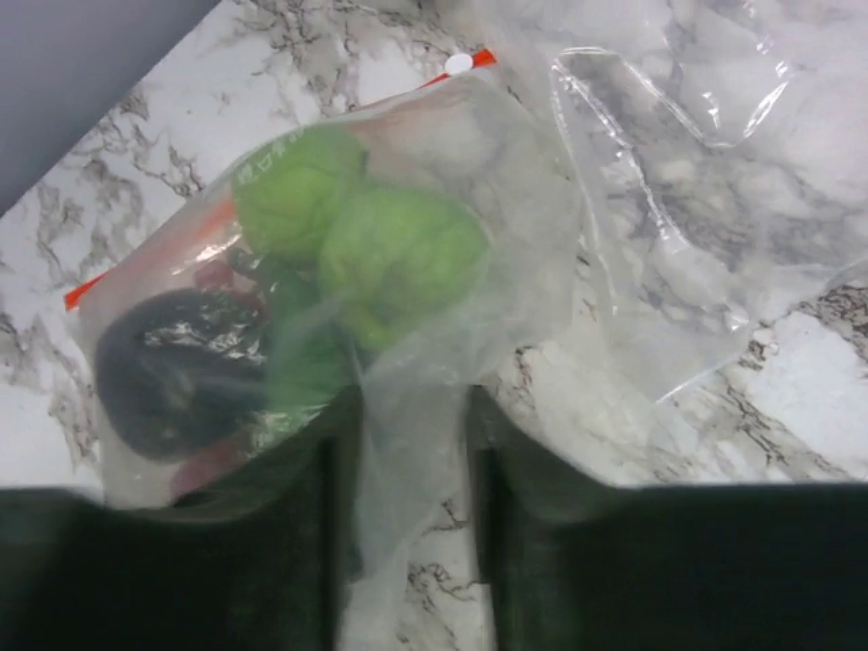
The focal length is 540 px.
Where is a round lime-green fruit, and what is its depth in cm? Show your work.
Position in the image: (404, 250)
Opposite edges: (358, 195), (436, 312)
Apparent span = √((436 − 358)² + (312 − 195)²) = 141 px
Actual span ≈ 5.7 cm
Distance from the camera = focal length × actual span ÷ apparent span = 540 × 5.7 ÷ 141 = 21.8 cm
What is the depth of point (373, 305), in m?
0.203
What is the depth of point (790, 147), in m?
0.226
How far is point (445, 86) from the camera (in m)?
0.292
